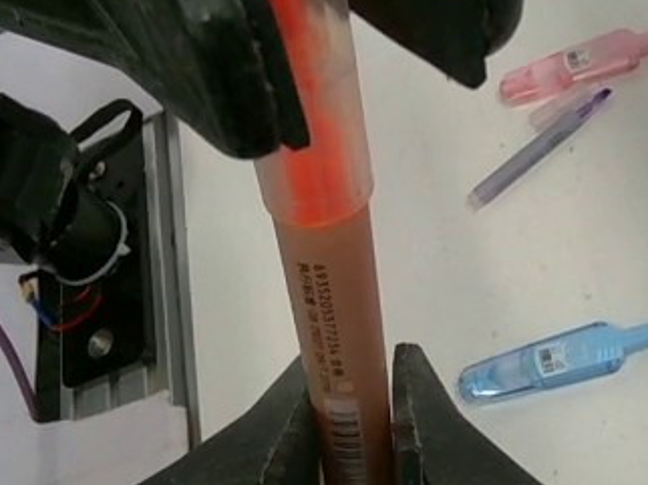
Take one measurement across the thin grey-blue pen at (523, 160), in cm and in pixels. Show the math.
True span ≈ 10.9 cm
Edges: (469, 205), (611, 89)
Apparent span = sqrt((611 - 469)^2 + (205 - 89)^2) = 183 px
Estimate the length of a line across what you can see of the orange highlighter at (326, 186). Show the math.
True span ≈ 1.2 cm
Edges: (263, 198), (370, 178)
Apparent span = sqrt((370 - 263)^2 + (198 - 178)^2) = 109 px
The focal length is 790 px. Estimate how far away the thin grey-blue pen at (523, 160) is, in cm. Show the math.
Distance from the camera = focal length * true span / apparent span = 790 * 10.9 / 183 = 47.1 cm
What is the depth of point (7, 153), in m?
0.45
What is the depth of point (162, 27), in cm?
5.7
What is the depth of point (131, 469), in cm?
48.9
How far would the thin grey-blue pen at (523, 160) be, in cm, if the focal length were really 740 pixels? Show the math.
Distance from the camera = focal length * true span / apparent span = 740 * 10.9 / 183 = 44.1 cm
